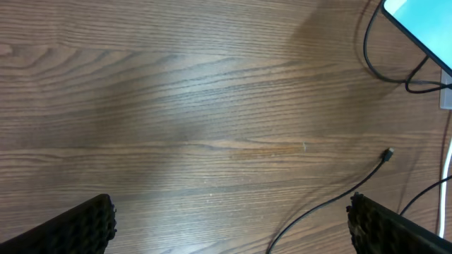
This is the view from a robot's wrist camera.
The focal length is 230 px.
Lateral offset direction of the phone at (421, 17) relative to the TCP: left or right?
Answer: Right.
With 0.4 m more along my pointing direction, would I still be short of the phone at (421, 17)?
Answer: No.
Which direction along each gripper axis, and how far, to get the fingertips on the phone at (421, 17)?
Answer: Right 0.176 m, up 0.071 m, forward 0.157 m.
